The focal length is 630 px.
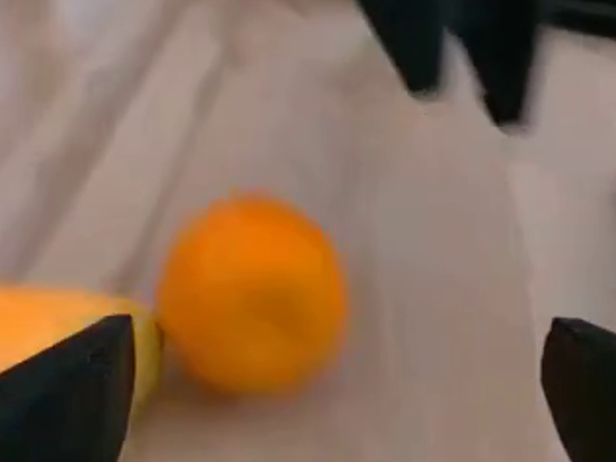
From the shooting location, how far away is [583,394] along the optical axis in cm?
9.4

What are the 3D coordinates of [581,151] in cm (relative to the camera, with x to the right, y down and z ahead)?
(17.6, -5.1, 41.6)

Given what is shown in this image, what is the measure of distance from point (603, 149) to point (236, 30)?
266 millimetres

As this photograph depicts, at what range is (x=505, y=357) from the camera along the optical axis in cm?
28.7

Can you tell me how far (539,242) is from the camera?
1.135 feet

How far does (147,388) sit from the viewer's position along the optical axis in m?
0.223

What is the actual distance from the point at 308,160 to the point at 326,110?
0.055m

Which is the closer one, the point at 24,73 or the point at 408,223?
the point at 408,223

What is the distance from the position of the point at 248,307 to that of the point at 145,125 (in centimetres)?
19.1

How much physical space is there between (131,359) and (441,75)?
5.45 inches

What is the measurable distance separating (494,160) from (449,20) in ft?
0.693

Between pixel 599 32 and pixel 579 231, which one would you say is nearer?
pixel 579 231

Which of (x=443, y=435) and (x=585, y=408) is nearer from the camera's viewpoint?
(x=585, y=408)

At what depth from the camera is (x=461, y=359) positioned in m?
0.282

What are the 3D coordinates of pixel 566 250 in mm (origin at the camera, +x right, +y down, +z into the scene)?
(138, 11, 345)

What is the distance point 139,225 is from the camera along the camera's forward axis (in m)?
0.309

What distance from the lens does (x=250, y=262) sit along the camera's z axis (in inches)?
8.40

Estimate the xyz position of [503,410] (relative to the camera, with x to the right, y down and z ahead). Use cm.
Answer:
(8.1, 7.5, 26.7)

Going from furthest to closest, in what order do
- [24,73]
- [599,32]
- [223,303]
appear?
[599,32] → [24,73] → [223,303]

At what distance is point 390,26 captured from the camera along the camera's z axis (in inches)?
7.90

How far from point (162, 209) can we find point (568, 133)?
10.84 inches

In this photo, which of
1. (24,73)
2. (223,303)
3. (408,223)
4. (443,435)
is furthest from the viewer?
(24,73)

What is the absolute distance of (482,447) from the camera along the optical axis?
25.3cm
